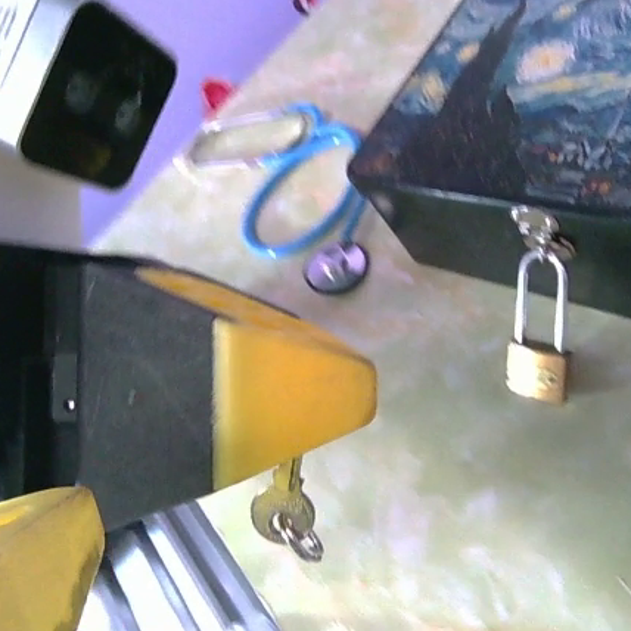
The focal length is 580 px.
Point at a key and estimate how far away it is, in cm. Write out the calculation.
Position in the image: (283, 510)
Edges: (252, 522), (312, 507)
Size in pixels = sqrt((312 - 252)**2 + (522 - 507)**2) = 62 px
Physical size ~ 1.5 cm
Depth = focal length * physical size / size in pixels = 580 * 1.5 / 62 = 14.0 cm
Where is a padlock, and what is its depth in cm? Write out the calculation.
Position in the image: (538, 364)
Edges: (538, 249), (538, 400)
Size in pixels = 400 - 249 = 151 px
Physical size ~ 7.3 cm
Depth = focal length * physical size / size in pixels = 580 * 7.3 / 151 = 28.0 cm
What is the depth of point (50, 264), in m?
0.134
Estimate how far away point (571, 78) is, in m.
0.276
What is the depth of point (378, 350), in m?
0.353
